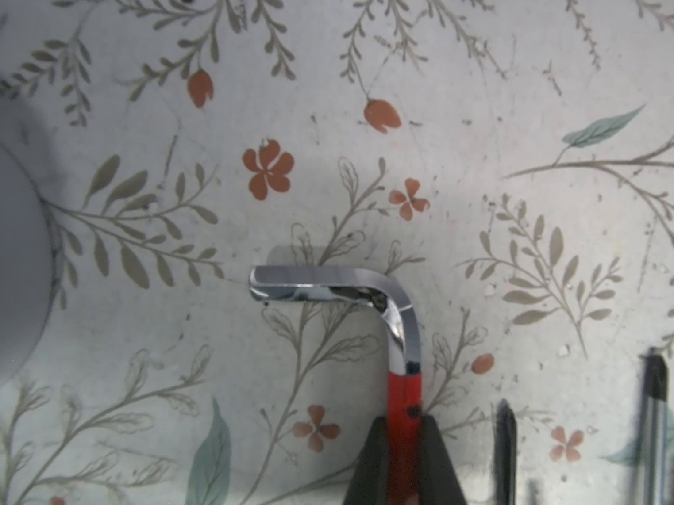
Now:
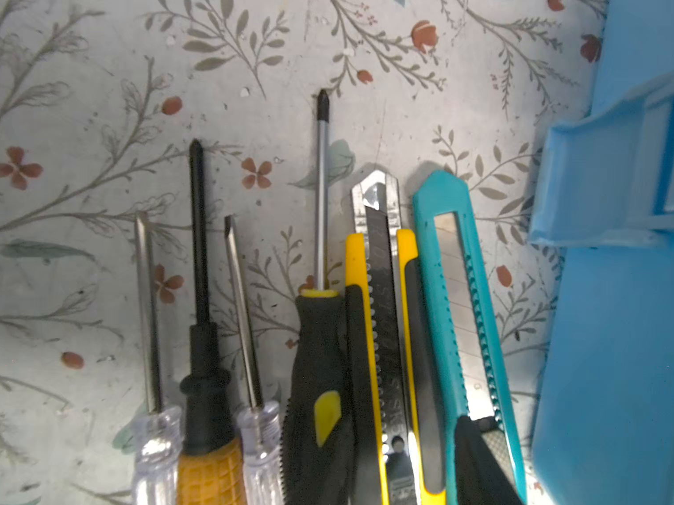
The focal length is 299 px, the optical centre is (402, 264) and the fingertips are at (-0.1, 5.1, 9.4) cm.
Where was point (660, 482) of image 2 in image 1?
out of view
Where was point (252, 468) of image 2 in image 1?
out of view
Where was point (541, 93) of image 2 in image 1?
out of view
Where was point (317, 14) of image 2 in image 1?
[655, 261]
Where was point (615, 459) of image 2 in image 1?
out of view
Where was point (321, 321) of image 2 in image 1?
out of view
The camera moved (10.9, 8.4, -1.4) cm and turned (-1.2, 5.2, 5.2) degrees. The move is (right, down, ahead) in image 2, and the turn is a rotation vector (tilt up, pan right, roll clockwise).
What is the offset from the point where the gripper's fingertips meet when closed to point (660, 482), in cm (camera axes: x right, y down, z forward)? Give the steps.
Same point in image 1: out of view, so can't triangulate
Estimated depth ≈ 7.5 cm
Right of the camera ≈ 6.5 cm
Down from the camera ≈ 5.2 cm
Offset = (right, down, depth) - fingertips = (6.5, 5.2, 7.5) - (-0.1, 5.1, 9.4) = (6.6, 0.1, -1.9) cm
Between the fingers? no
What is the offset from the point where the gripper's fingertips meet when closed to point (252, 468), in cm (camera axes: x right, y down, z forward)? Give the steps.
Same point in image 1: out of view, so can't triangulate
Estimated depth ≈ 11.1 cm
Right of the camera ≈ -5.6 cm
Down from the camera ≈ 7.1 cm
Offset = (right, down, depth) - fingertips = (-5.6, 7.1, 11.1) - (-0.1, 5.1, 9.4) = (-5.5, 2.0, 1.7) cm
Between the fingers? no
